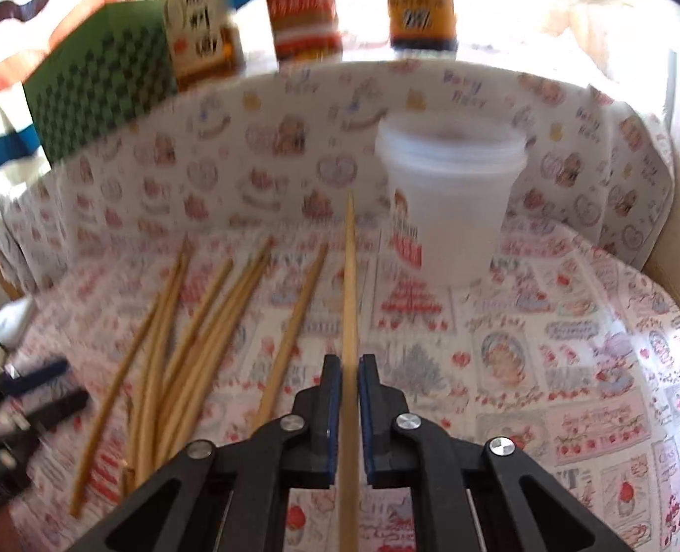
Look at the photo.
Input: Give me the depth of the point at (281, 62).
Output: ~8.7 inches
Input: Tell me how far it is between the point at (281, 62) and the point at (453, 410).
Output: ~11.7 inches
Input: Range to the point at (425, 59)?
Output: ~7.2 inches
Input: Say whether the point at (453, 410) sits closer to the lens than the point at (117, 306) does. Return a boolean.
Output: True
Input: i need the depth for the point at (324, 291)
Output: ~8.5 inches
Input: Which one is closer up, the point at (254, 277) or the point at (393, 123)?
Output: The point at (393, 123)
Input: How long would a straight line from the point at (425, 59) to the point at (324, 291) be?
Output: ~7.7 inches
